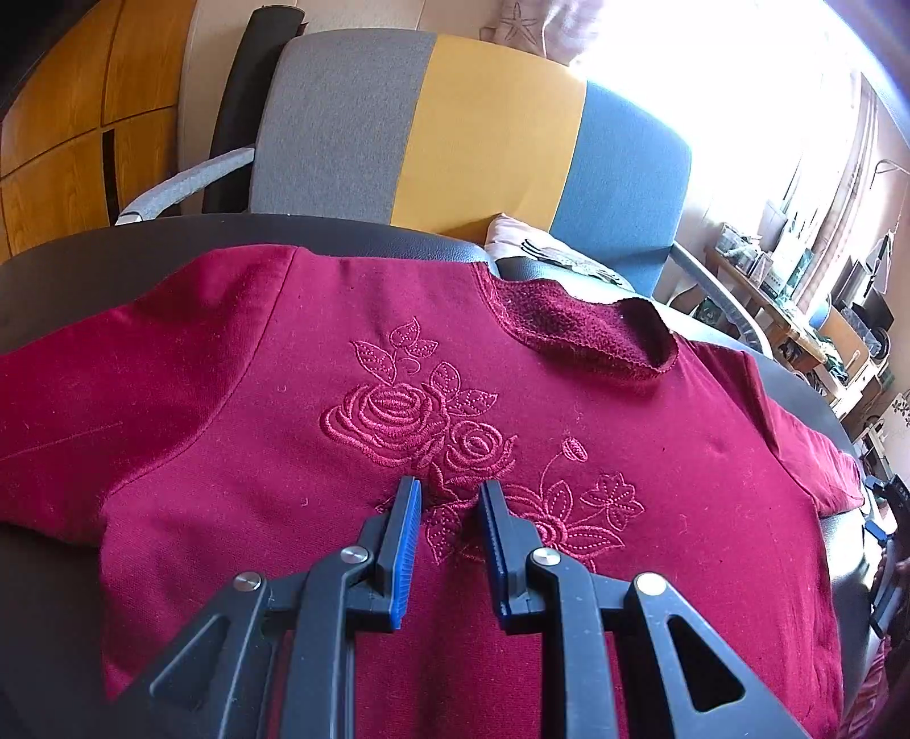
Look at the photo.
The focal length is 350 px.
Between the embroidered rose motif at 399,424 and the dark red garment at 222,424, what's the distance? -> 2.7 in
